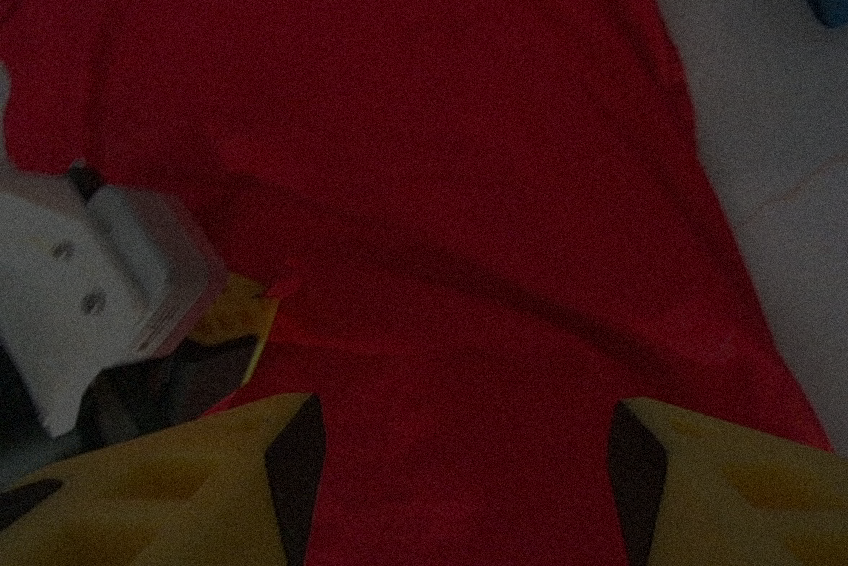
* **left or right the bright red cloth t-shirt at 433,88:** left
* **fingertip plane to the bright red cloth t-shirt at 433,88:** 204 millimetres
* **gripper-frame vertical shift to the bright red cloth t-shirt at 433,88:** up 6 millimetres
